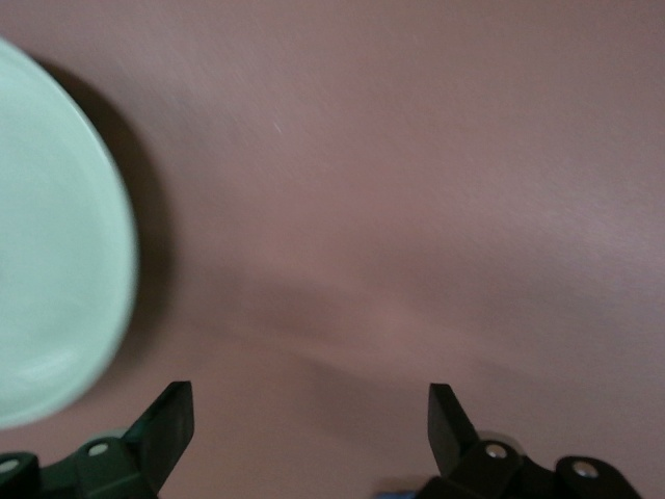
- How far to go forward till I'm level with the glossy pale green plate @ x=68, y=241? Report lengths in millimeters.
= 49
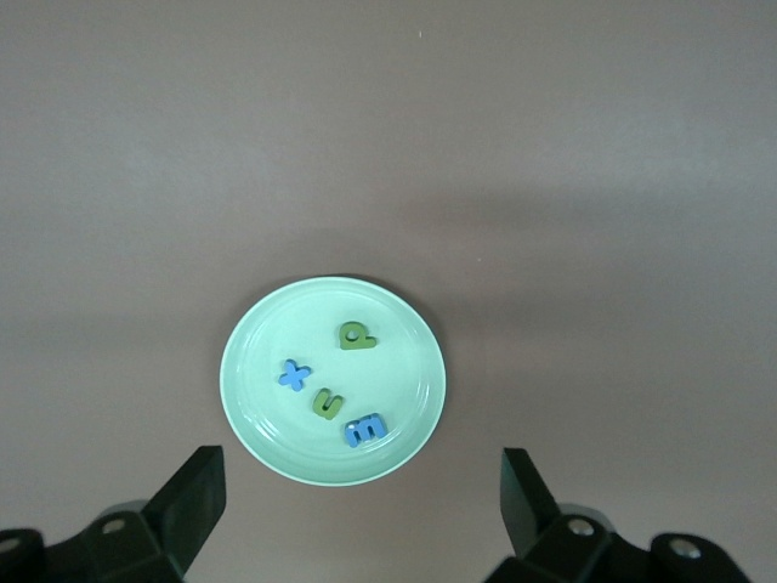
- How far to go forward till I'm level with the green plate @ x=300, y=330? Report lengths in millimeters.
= 266
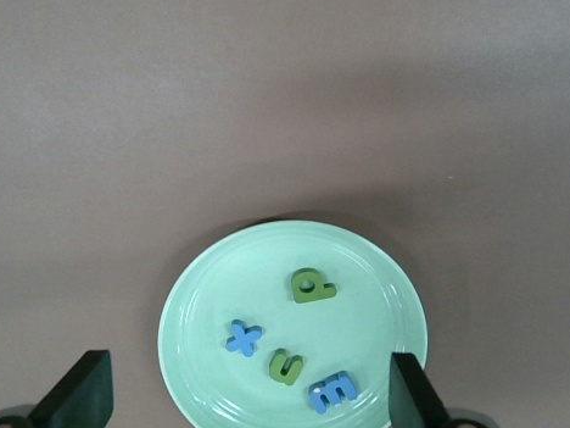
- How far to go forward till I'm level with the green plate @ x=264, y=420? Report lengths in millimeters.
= 210
